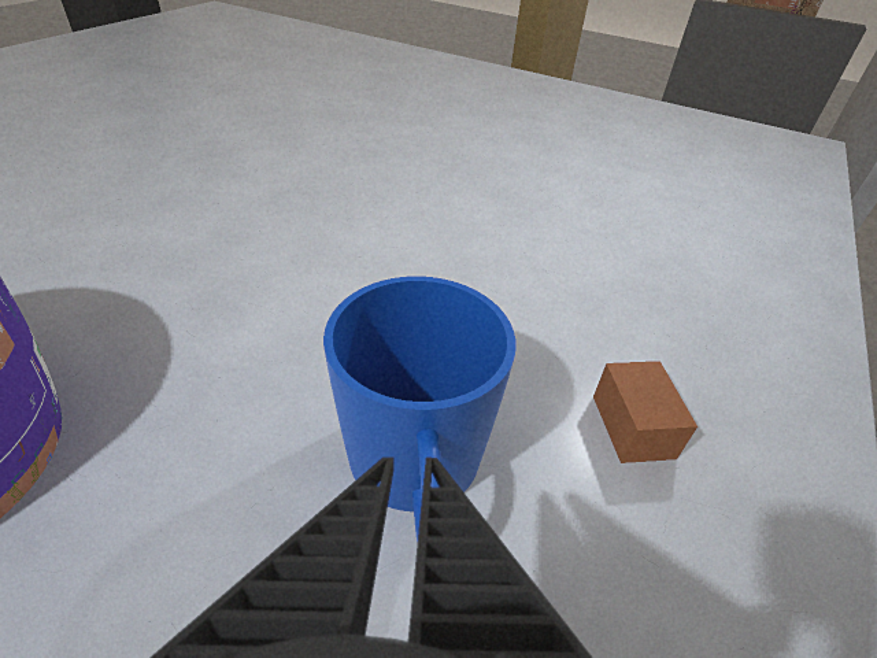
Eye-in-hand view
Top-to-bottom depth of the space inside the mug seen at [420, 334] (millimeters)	97 millimetres
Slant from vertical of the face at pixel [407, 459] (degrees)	4 degrees
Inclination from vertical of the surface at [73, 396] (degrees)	90 degrees
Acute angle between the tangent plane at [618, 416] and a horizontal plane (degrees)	90 degrees
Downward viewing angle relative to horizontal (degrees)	43 degrees
